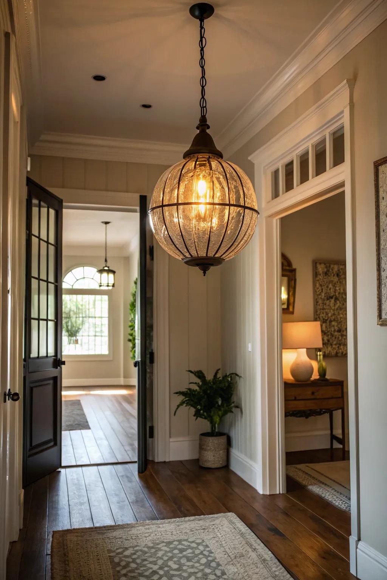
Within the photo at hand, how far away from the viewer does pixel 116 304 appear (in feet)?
38.7

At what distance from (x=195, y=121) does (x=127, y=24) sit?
5.14 ft

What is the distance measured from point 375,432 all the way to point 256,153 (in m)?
2.52

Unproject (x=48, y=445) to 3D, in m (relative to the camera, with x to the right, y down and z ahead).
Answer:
(-1.33, 1.42, 4.70)

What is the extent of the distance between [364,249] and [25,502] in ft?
10.2

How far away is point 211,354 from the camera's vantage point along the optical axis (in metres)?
5.31

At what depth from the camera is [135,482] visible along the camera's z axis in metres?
4.41

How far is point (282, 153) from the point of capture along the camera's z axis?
3891mm

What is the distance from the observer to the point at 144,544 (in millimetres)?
3127

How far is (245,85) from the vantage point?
3.86 m

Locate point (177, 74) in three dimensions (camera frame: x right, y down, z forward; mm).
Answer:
(-115, -1551, 3682)

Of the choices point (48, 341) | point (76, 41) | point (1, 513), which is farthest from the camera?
point (48, 341)

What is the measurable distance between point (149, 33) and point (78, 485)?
3.52m

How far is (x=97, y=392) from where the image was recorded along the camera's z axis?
33.9ft

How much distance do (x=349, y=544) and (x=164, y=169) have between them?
3752 mm

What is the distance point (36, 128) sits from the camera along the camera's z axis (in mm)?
4523

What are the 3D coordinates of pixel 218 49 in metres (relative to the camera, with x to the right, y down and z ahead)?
(0.16, -1.57, 3.34)

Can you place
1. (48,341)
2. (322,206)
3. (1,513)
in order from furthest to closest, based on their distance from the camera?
1. (322,206)
2. (48,341)
3. (1,513)

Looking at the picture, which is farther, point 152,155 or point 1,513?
point 152,155

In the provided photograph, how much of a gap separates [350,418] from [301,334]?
2.39 meters

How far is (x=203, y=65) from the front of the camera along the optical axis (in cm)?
286

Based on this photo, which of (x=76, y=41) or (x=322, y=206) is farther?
(x=322, y=206)

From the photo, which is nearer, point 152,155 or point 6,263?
point 6,263
